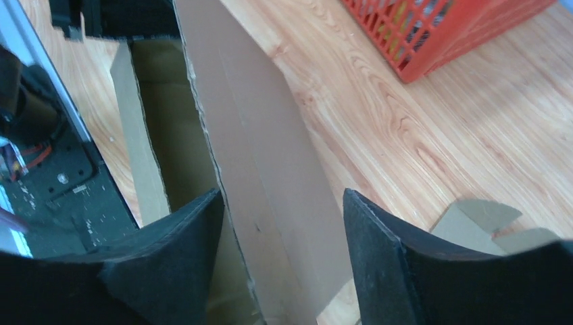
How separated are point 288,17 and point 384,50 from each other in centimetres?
15.6

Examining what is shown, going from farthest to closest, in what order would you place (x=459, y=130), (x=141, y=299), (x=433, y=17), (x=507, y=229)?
1. (x=459, y=130)
2. (x=507, y=229)
3. (x=433, y=17)
4. (x=141, y=299)

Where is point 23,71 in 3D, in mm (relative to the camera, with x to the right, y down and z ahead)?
(-367, -126, 405)

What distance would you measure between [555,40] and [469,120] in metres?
0.202

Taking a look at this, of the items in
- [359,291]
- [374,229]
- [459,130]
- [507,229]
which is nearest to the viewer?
[374,229]

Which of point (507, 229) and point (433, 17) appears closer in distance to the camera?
point (433, 17)

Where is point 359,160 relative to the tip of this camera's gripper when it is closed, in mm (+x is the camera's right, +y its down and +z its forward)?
(107, -18, 235)

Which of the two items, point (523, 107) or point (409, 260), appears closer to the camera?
point (409, 260)

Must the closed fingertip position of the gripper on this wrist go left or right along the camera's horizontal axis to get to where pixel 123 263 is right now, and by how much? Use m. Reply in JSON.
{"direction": "left", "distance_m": 0.026}

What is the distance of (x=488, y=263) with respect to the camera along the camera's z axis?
4.3cm

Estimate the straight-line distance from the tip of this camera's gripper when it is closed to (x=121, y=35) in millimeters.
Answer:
171

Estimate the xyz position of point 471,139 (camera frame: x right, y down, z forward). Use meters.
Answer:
(0.256, -0.030, 0.393)

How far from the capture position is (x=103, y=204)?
1.197ft

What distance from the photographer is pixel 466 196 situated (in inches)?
14.65

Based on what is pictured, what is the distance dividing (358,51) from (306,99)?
0.112 metres

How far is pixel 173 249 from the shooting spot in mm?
84

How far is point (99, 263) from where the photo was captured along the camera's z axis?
5.1 cm

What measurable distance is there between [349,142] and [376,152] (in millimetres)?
38

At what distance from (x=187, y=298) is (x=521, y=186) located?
44.3 cm

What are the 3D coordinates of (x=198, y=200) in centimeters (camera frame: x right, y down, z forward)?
(-3.6, 1.7, 12.3)

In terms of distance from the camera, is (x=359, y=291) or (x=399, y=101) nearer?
(x=359, y=291)

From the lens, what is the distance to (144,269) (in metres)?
0.067

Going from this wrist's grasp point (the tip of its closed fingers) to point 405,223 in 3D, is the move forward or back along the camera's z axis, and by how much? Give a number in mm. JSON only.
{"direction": "back", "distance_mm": 55}

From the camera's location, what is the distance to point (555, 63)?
425 millimetres

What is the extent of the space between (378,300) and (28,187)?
449 millimetres

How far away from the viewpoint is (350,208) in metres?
0.130

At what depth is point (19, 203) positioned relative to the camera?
36.1cm
